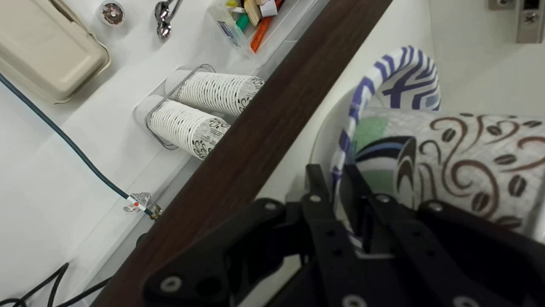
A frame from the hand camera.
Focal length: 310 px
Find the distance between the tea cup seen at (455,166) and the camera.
15.2 centimetres
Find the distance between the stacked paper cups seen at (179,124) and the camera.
61.9 centimetres
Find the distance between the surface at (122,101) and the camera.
73.4 centimetres
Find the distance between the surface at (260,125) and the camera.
20.3 centimetres
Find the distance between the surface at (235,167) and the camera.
19.1 centimetres
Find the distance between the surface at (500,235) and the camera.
10.4 centimetres
